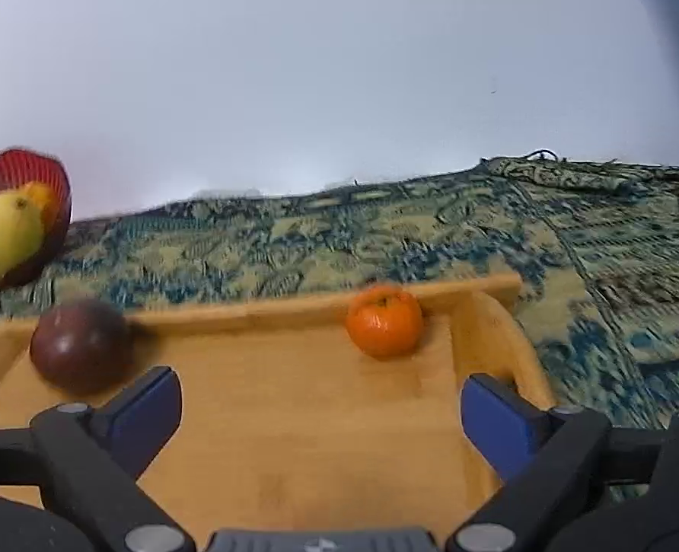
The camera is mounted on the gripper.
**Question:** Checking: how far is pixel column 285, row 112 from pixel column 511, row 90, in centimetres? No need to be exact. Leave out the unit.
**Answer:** 26

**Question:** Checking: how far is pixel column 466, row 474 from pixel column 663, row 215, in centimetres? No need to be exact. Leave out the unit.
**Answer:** 31

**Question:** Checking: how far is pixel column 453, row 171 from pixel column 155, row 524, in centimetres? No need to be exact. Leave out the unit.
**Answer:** 62

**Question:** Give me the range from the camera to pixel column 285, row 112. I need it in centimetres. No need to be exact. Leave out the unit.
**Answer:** 64

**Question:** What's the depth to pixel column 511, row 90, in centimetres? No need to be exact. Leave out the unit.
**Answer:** 59

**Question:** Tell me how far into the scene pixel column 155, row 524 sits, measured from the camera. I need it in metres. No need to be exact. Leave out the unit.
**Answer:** 0.06

